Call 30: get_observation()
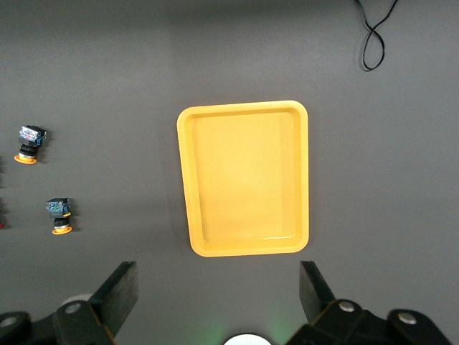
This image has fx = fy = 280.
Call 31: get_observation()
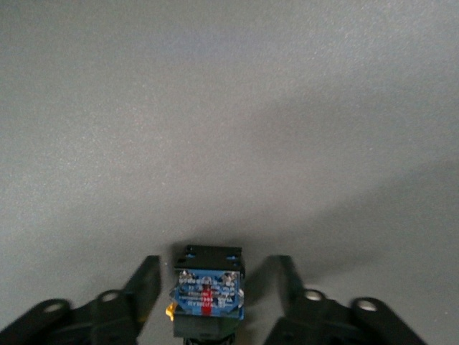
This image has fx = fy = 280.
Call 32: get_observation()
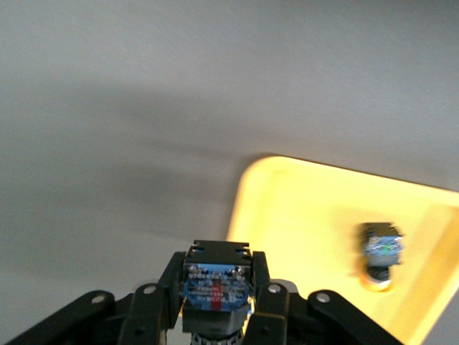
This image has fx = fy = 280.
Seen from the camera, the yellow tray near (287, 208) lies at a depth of 0.318 metres.
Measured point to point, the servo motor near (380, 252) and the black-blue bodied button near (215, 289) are 0.241 metres apart.
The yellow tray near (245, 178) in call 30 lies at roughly 0.614 metres from the camera.
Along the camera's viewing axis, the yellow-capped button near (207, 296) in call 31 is 0.134 metres out.
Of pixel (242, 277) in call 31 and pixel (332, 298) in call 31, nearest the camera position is pixel (242, 277) in call 31.
